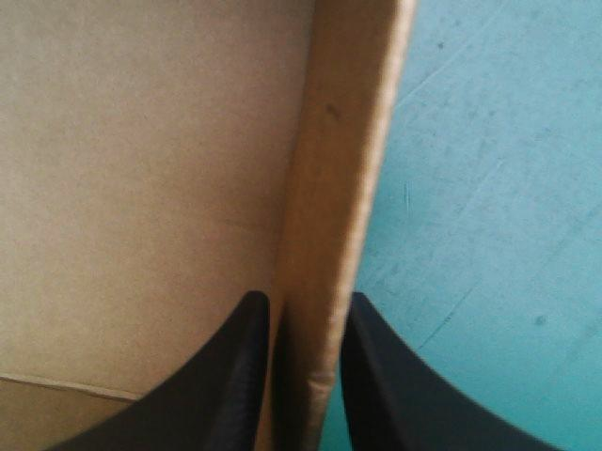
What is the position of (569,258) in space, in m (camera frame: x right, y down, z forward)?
(0.104, 0.021, 0.181)

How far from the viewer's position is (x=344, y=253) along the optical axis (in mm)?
87

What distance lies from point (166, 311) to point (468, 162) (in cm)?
13.0

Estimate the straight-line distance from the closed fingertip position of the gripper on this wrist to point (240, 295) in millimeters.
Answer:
67

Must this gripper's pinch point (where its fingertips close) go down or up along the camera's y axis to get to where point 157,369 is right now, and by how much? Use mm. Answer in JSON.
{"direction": "down", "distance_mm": 36}

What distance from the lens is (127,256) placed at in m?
0.181

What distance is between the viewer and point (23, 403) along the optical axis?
187 mm

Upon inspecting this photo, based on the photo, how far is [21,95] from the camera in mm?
168

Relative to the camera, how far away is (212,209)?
6.95 inches

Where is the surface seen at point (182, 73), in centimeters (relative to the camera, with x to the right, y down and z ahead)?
(-4.2, -4.6, 16.6)

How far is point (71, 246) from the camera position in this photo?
0.592 ft

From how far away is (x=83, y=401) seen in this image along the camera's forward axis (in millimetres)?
188

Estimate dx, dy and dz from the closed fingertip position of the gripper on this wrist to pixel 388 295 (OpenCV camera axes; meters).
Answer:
(0.034, 0.004, 0.063)

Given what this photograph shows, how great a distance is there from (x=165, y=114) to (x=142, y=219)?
41mm

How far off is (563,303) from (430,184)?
7.3 centimetres

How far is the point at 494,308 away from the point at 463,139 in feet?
0.227

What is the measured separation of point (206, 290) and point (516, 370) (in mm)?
130

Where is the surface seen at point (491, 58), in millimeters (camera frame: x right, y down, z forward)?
(67, -51, 165)

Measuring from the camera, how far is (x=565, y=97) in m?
0.167

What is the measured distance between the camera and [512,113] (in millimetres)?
169

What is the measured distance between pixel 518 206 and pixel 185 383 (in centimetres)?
14.5

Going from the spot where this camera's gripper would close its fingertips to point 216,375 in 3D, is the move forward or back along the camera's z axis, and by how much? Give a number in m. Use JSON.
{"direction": "back", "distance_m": 0.043}
